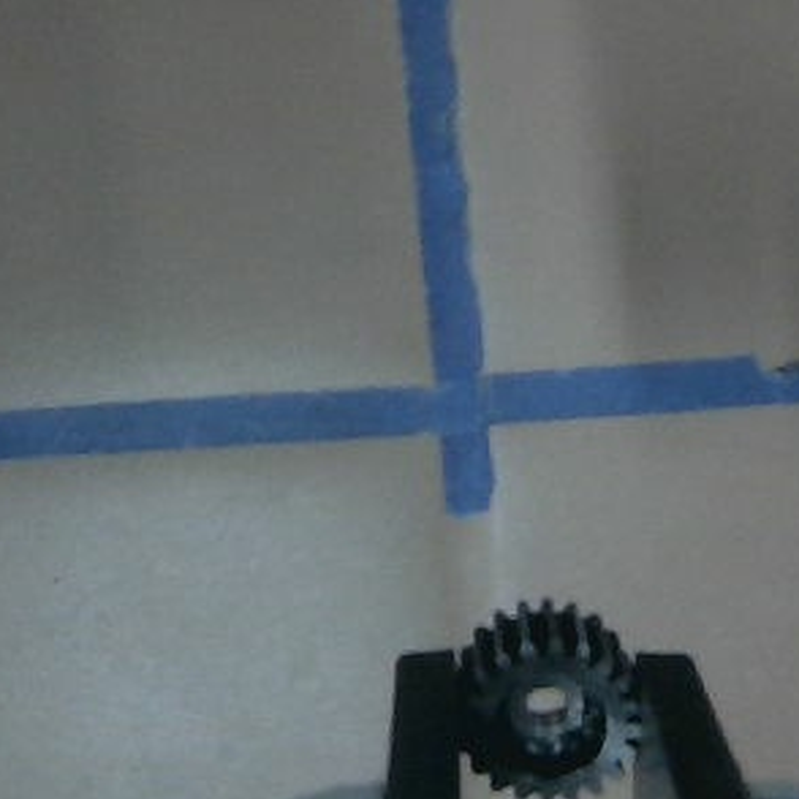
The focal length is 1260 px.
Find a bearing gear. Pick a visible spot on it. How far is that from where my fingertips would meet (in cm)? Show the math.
Where the fingertips would meet: at (544, 738), depth ≈ 16.0 cm
Bearing gear: at (550, 729), depth ≈ 14.8 cm
Ahead = object depth − fingertip depth = 14.8 − 16.0 = -1.2 cm
Right of the fingertips ≈ 0.0 cm
Down from the fingertips ≈ -0.5 cm
Straight-line distance = √(ahead² + right² + down²) = √((-1.2)² + 0.0² + (-0.5)²) = 1.3 cm
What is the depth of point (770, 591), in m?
0.242
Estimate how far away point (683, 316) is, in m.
0.231
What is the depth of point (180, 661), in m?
0.249
